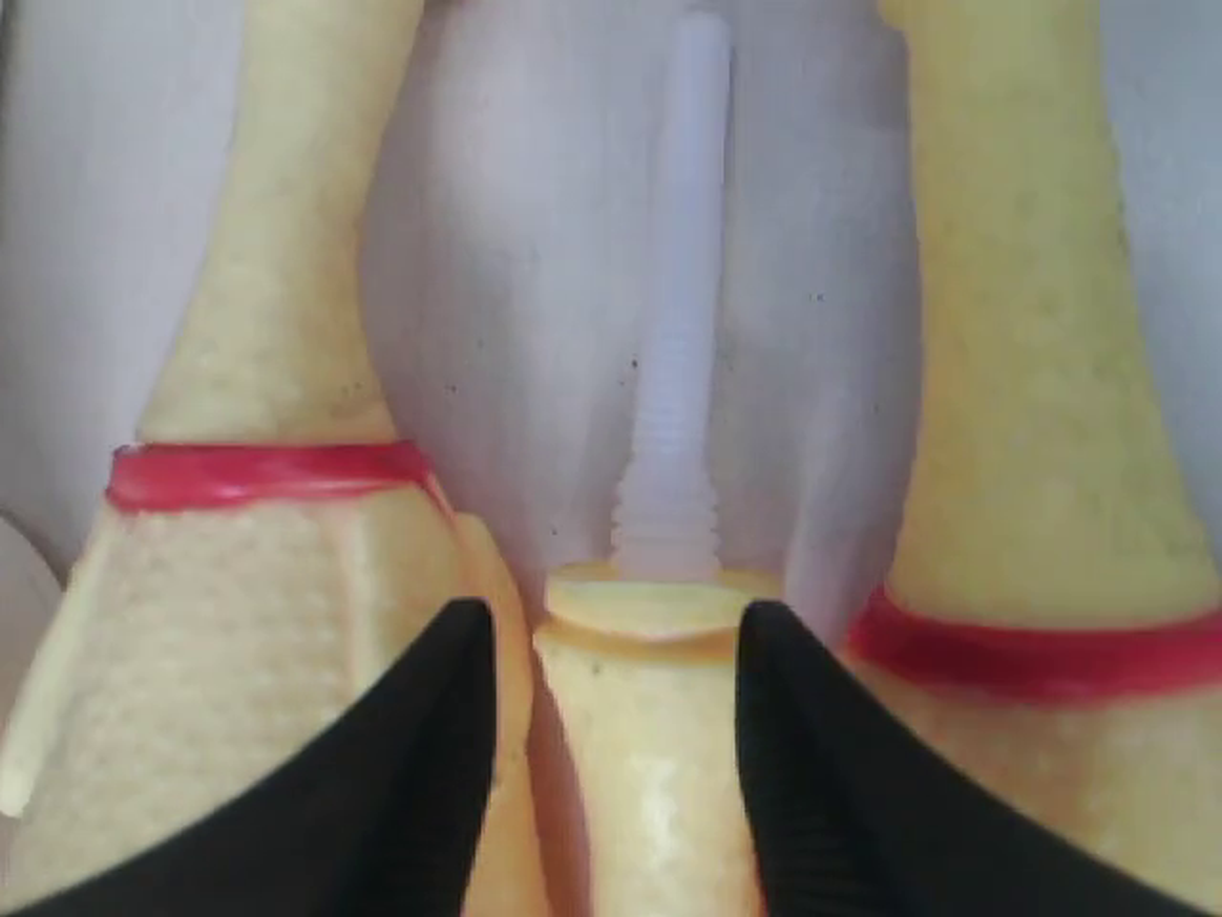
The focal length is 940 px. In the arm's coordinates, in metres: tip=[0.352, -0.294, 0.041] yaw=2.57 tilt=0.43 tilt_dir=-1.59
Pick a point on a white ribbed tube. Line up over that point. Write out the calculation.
White ribbed tube: pixel (663, 535)
Spot straight below the gripper: (649, 634)
Offset right in the image ≈ -0.004 m
Offset up in the image ≈ 0.010 m
Image right, in the arm's axes = (cos(yaw), sin(yaw)) = (cos(2.57), sin(2.57)) = (-0.841, 0.541)
Image up, in the arm's axes = (-sin(yaw), cos(yaw)) = (-0.541, -0.841)
Move = offset right × image right + offset up × image up = -0.004 × (-0.841, 0.541) + 0.010 × (-0.541, -0.841) = (-0.002, -0.011) m
Target = tip + move = (0.352, -0.294) + (-0.002, -0.011) = (0.350, -0.305) m
Distance to move = √((-0.002)² + (-0.011)²) = 0.011 m
Lined up to begin with (within 0.02 m)? 0.011 < 0.02, so yes
